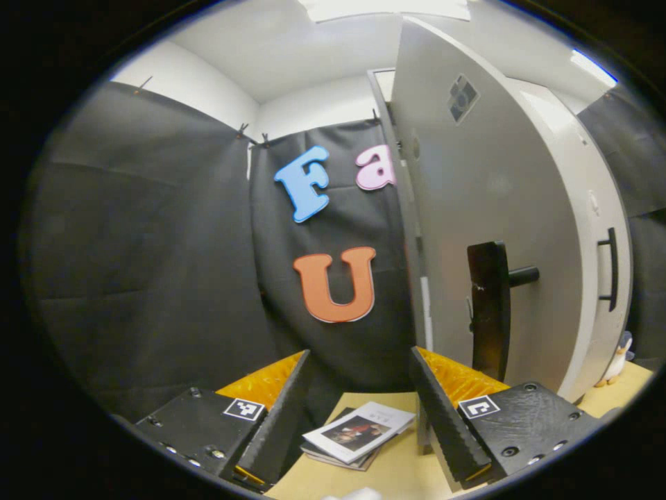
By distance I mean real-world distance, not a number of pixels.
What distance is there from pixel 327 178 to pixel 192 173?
55.6 centimetres

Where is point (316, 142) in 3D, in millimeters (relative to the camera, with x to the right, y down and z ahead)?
(-92, -570, 926)

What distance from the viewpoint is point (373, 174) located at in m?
0.863

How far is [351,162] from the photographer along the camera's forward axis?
893 mm

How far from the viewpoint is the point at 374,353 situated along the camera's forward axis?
82.8 cm

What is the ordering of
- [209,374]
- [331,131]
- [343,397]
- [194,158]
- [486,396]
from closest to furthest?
[486,396]
[209,374]
[194,158]
[343,397]
[331,131]

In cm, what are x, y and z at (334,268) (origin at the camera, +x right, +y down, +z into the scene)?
(0.6, 8.5, 89.6)

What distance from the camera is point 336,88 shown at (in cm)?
127.7

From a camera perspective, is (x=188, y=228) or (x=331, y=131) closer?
(x=188, y=228)

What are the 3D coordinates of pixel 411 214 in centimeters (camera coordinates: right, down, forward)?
(11.4, -6.0, 30.5)

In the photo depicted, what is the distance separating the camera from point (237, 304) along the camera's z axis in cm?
73.2

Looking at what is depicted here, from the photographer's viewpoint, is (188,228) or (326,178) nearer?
(188,228)

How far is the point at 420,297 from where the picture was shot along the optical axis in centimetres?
29.4

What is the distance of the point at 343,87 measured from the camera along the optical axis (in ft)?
4.140

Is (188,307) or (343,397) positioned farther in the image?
(343,397)

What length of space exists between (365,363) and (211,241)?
82.1 cm

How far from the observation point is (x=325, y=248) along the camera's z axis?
915 millimetres

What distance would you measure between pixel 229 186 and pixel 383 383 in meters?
1.152

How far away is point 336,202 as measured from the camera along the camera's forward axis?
35.42 inches

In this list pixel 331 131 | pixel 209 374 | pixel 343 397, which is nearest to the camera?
pixel 209 374

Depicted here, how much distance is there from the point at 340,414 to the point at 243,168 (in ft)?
3.891

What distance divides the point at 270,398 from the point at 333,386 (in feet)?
3.307

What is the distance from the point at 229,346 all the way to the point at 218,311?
0.474 ft
